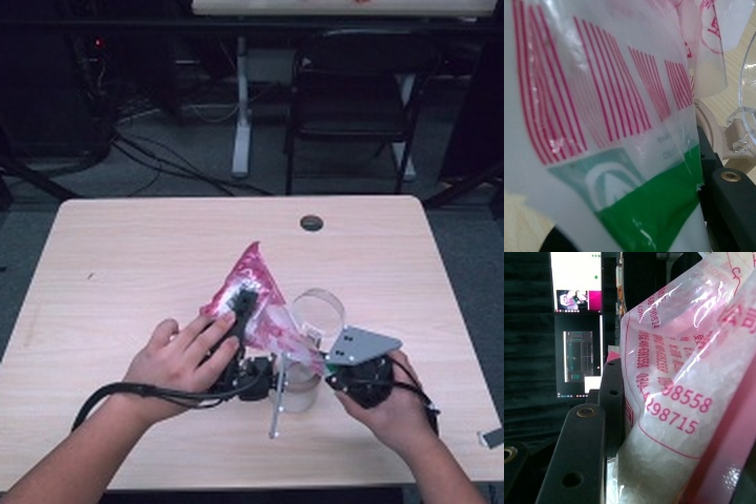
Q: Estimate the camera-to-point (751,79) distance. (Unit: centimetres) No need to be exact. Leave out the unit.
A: 11
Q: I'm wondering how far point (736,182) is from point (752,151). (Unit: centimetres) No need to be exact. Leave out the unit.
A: 6
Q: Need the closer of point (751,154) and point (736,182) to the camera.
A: point (736,182)
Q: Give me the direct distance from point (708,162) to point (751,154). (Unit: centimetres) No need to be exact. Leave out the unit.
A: 5
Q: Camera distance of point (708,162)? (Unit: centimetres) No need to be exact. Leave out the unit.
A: 8
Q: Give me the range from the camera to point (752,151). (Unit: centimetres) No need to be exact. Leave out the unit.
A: 12
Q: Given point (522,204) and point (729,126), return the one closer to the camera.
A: point (729,126)
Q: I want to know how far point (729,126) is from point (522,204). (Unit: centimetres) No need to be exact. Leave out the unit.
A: 16
